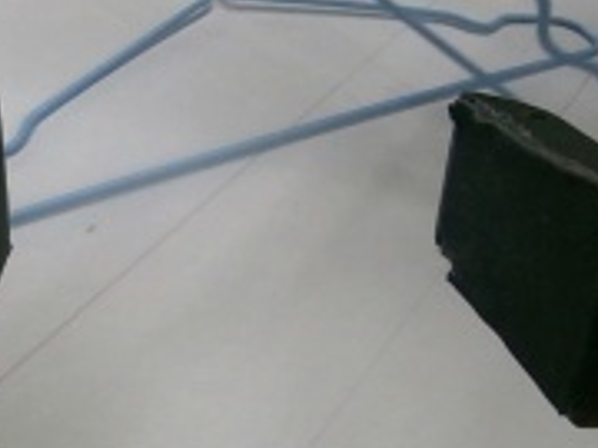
the spot at (496, 399) z-depth = 28.2 centimetres
less depth (the spot at (377, 81) vs the spot at (533, 429)) = The spot at (533, 429)
line length the spot at (224, 297) to the spot at (573, 38) = 28.1 centimetres
camera range to the spot at (194, 68) = 34.6 centimetres
measured depth of the spot at (224, 297) = 27.5 centimetres
dist the spot at (194, 68) to the spot at (134, 270) = 12.1 centimetres
the spot at (573, 38) camera distance = 44.1 centimetres
